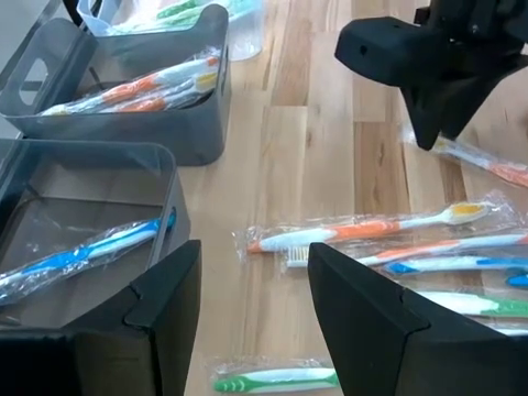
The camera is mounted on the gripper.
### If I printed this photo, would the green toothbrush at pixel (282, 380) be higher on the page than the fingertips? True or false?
false

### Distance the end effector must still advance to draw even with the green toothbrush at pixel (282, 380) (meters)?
0.086 m

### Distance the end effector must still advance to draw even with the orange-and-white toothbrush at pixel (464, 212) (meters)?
0.156 m

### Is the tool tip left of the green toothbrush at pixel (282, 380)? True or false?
true

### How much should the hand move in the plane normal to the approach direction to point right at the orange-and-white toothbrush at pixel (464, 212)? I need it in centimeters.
right: 17.0 cm, then down: 4.6 cm

